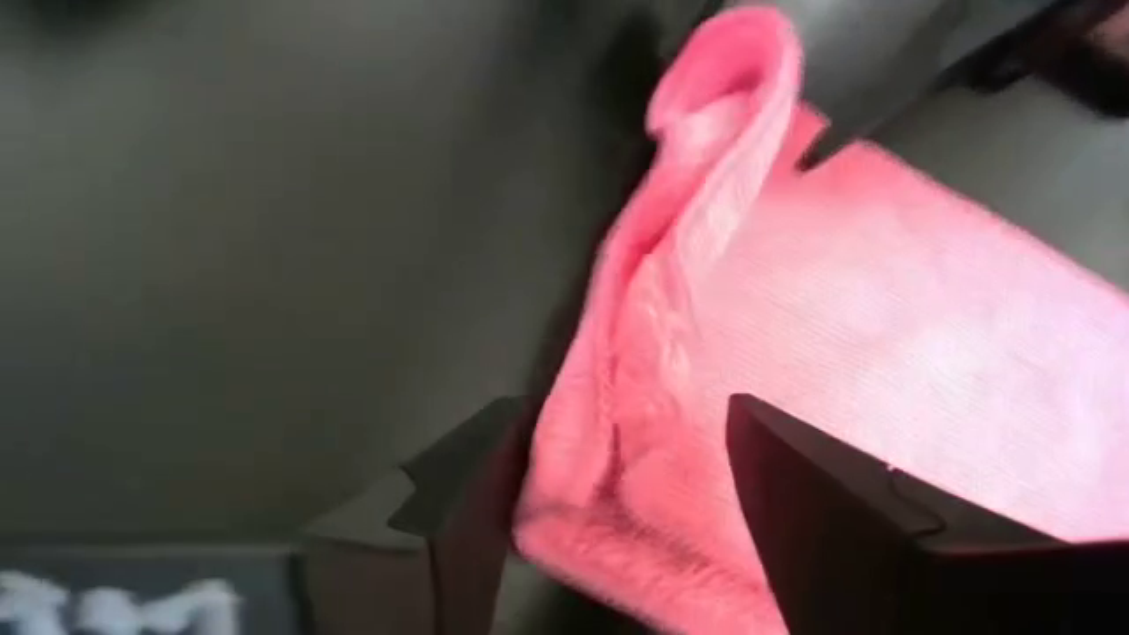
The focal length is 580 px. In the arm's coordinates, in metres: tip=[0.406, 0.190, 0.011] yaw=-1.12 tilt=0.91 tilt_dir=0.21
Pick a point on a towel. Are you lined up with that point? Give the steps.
Towel: pixel (829, 290)
Where the gripper would land if it went straight down: (607, 433)
Offset right in the picture ≈ 0.066 m
Offset up in the picture ≈ 0.047 m
Picture right, in the arm's axes = (cos(yaw), sin(yaw)) = (cos(-1.12), sin(-1.12)) = (0.436, -0.900)
Picture up, in the arm's axes = (-sin(yaw), cos(yaw)) = (0.900, 0.436)
Move = offset right * picture right + offset up * picture up = 0.066 * (0.436, -0.900) + 0.047 * (0.900, 0.436) = (0.071, -0.039) m
Target = tip + move = (0.406, 0.190) + (0.071, -0.039) = (0.477, 0.151) m
Distance to move = sqrt(0.071^2 + (-0.039)^2) = 0.081 m
Lined up (within 0.02 m)? 0.081 >= 0.02, so no
